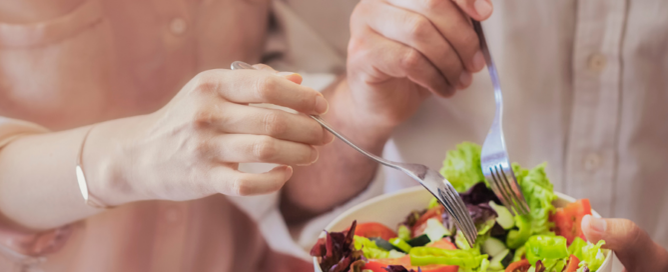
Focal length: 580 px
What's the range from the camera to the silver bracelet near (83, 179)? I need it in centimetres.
Looks like 40.0 centimetres.
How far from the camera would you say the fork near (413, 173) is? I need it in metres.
About 0.361 metres from the camera.
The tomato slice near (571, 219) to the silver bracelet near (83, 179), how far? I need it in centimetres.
Estimated: 33.6 centimetres.
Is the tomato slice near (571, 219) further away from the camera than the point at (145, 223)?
nope
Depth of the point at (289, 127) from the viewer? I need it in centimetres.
The point at (289, 127) sits about 32.8 centimetres away.
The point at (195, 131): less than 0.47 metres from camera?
yep
